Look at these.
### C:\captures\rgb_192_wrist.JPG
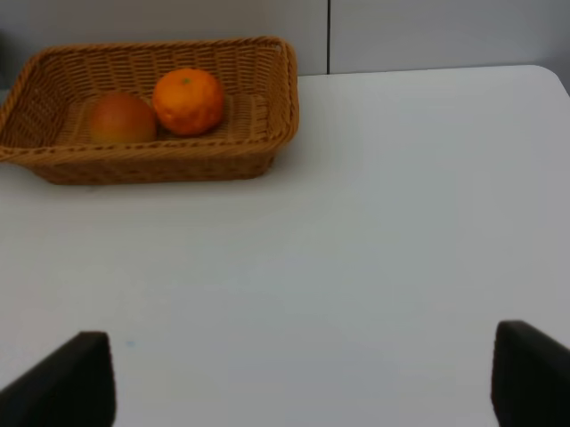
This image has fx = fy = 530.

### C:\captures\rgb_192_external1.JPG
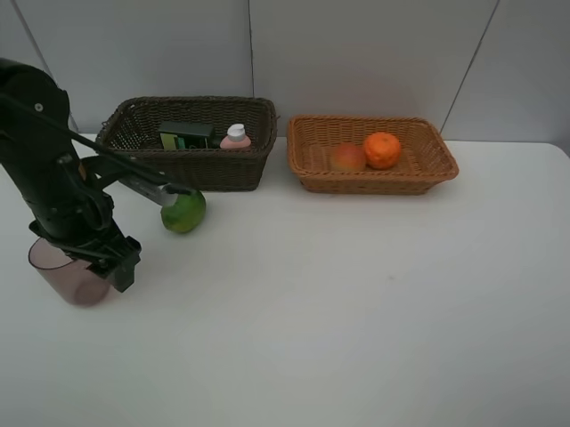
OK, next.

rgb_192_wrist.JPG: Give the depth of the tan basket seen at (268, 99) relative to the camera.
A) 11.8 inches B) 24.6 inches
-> B
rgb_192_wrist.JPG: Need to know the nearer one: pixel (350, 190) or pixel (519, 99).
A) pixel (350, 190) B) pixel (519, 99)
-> A
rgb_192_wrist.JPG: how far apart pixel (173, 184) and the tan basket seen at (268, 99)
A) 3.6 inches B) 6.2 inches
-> B
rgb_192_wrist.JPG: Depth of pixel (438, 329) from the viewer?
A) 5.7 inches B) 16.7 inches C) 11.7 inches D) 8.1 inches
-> B
